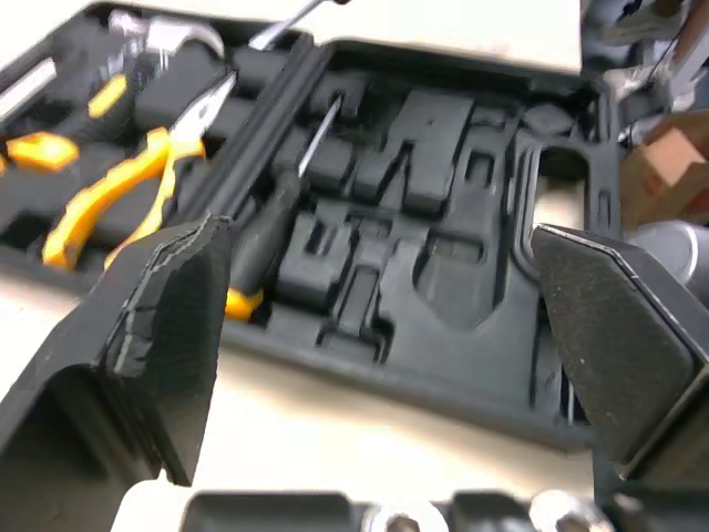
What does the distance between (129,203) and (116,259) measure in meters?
0.17

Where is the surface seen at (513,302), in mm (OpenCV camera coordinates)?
(71, 16, 191)

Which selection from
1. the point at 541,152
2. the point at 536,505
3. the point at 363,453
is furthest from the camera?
the point at 541,152

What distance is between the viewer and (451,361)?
17.8 cm

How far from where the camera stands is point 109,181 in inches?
8.72

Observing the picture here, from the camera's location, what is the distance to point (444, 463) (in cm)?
17.4

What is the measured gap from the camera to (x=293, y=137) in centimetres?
24.9

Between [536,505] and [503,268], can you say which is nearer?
[536,505]

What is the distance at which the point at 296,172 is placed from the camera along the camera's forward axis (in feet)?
0.77

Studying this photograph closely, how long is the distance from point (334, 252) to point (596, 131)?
169 millimetres

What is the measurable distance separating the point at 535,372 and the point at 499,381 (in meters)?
0.02

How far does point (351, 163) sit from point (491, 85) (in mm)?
116

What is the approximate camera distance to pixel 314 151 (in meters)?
0.24

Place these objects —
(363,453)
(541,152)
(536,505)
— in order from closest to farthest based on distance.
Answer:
(536,505), (363,453), (541,152)

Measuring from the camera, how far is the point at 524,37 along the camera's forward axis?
0.38 m

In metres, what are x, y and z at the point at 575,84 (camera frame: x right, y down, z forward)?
(0.137, -0.112, 0.266)

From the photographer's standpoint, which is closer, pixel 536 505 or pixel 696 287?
pixel 536 505

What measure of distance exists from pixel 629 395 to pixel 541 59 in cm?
36.9

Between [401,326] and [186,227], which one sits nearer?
[186,227]

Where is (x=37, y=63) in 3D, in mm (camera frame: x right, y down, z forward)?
(-211, -135, 288)

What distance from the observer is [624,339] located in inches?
2.71

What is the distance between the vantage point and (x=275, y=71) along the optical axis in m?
0.28
